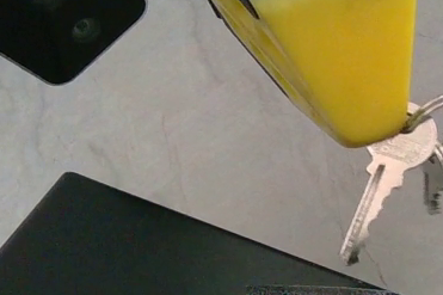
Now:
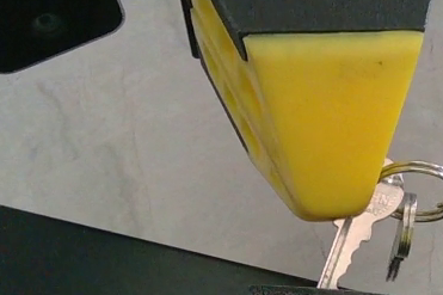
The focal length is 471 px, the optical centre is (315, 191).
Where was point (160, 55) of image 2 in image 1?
[196, 94]
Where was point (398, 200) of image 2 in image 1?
moved
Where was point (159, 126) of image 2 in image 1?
[202, 166]
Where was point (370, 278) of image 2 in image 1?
out of view
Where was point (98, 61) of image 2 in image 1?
[140, 111]
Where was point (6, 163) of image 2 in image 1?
hidden
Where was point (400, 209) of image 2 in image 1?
moved
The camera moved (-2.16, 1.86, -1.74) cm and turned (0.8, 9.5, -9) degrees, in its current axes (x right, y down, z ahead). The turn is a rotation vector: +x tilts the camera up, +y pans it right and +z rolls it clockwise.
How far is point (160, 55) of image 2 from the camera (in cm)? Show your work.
Same point in image 1: (196, 94)
Lens distortion: small
Without the rotation = (196, 94) rotated by (-0.8, -9.5, 9) degrees = (127, 71)
Disparity in x = 127 − 160 = -33 px
Pixels from centre = 127 − 315 = -188 px
Depth = (focal length × move right − pixels from centre × move ahead) ÷ disparity = (471 × (-2.16) − (-188) × (-1.74)) ÷ (-33) = (-1017.36 − 327.12) ÷ (-33) = -1344.48 ÷ (-33) = 40.7 cm
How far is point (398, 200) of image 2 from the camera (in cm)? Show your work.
Same point in image 1: it moved, so can't triangulate
Depth by eye ≈ 10.9 cm
